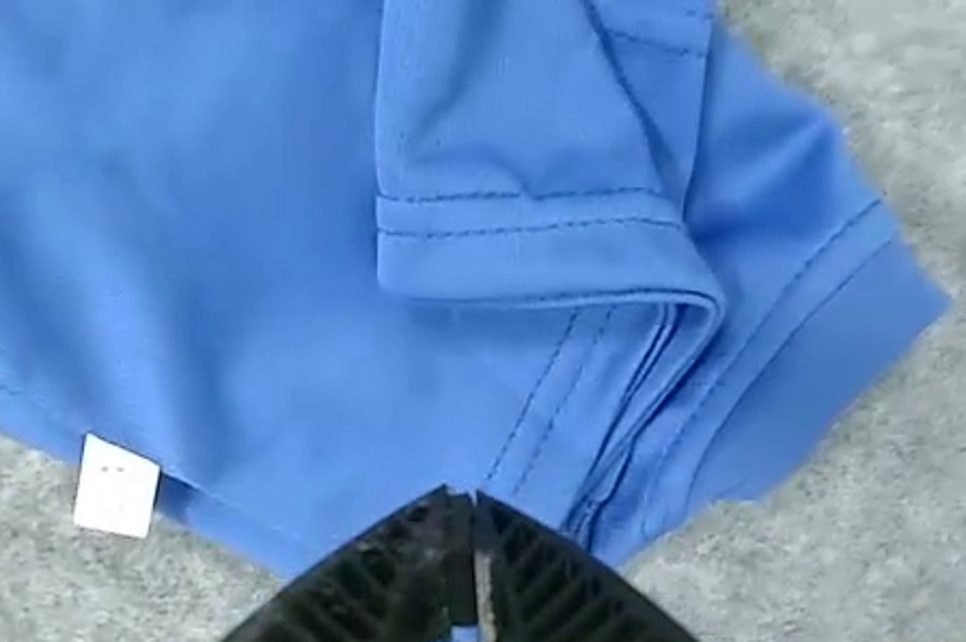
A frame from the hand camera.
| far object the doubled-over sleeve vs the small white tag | The small white tag. |
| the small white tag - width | 0.016m. |
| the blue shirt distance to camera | 0.190m. |
